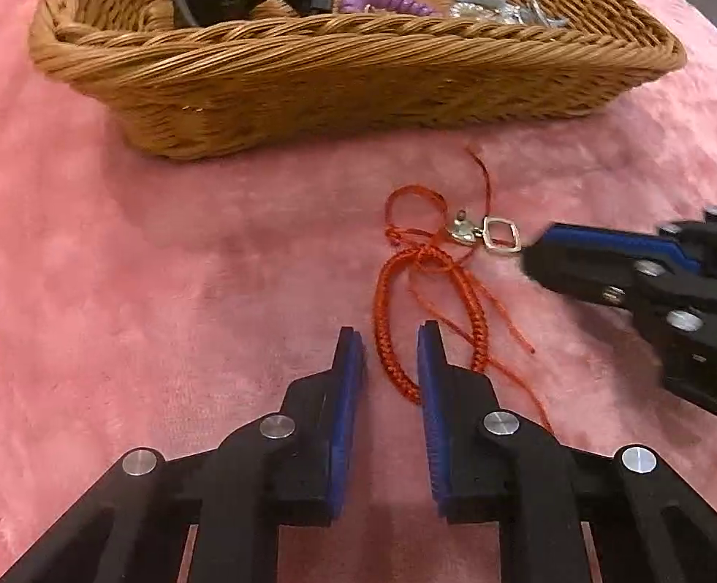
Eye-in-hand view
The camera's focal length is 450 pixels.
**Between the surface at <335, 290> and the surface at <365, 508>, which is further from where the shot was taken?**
The surface at <335, 290>

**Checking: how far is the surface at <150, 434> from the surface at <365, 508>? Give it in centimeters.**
~6 centimeters

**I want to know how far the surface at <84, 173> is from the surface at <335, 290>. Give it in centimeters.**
~10 centimeters

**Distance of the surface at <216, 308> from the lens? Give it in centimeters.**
~12 centimeters

